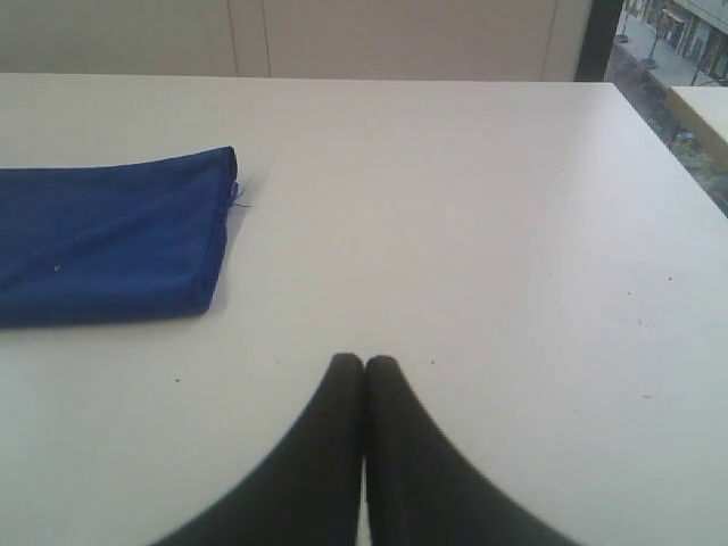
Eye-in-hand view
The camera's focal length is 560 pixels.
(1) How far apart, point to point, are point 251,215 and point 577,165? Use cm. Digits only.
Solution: 29.8
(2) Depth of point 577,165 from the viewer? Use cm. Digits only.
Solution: 51.8
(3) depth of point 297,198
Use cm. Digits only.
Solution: 47.9
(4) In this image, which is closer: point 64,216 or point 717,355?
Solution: point 717,355
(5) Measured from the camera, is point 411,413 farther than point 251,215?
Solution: No
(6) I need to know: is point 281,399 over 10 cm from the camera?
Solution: Yes
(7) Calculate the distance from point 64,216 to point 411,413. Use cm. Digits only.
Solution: 41.8
